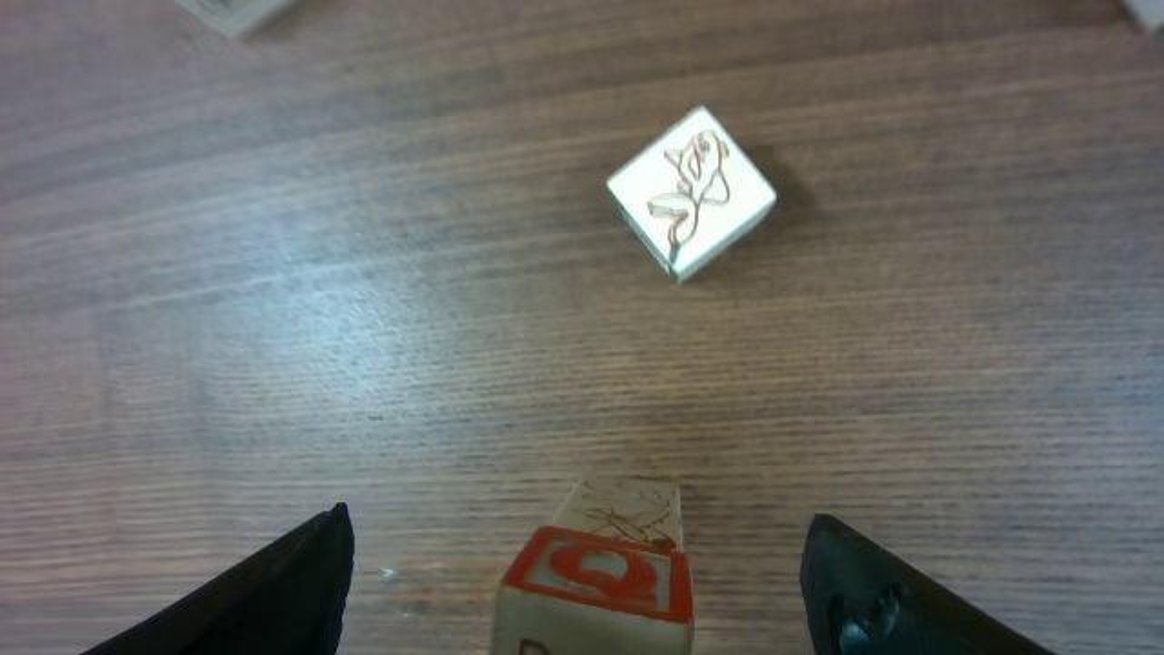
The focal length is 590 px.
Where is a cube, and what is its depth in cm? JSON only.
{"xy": [693, 193], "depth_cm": 14.5}
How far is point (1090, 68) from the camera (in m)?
0.157
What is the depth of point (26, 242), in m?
0.217
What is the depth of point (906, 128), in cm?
16.5
